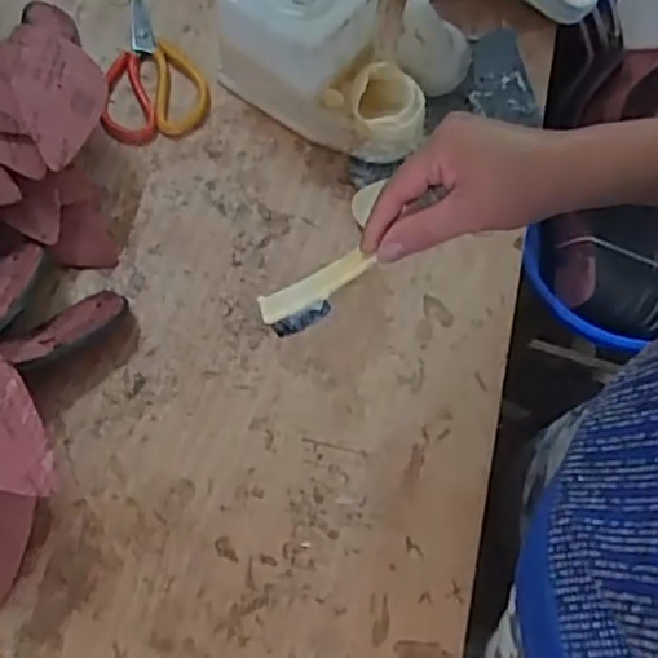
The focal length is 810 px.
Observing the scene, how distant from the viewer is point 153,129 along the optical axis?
76.2cm

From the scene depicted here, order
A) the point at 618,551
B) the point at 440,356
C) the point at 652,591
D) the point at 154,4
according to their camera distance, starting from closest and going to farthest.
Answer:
1. the point at 652,591
2. the point at 618,551
3. the point at 440,356
4. the point at 154,4

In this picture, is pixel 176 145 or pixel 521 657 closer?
pixel 521 657

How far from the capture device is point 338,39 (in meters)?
0.682

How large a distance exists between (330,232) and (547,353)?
62.3 centimetres

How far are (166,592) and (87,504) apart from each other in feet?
0.302

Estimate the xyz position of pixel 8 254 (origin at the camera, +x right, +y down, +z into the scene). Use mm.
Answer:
(-275, -64, 669)

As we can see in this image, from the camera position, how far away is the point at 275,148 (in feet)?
2.527

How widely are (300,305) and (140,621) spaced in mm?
281

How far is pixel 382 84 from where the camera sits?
74.5cm

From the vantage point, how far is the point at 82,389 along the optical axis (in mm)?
673

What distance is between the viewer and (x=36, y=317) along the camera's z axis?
2.254ft

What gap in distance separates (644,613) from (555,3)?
69.7cm

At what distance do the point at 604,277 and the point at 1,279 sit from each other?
653 millimetres

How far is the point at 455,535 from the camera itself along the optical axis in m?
0.648

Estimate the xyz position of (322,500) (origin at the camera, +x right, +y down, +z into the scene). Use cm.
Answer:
(-0.7, 13.5, 65.3)

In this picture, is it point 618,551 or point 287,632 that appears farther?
point 287,632

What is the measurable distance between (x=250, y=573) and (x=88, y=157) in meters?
0.403

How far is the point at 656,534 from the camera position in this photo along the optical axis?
302 millimetres

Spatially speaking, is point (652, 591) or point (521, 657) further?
point (521, 657)

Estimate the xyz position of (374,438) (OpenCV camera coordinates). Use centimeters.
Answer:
(3.5, 8.8, 67.3)

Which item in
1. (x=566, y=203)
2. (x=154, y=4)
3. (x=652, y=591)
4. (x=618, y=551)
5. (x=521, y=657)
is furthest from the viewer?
(x=154, y=4)

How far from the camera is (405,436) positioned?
675 mm
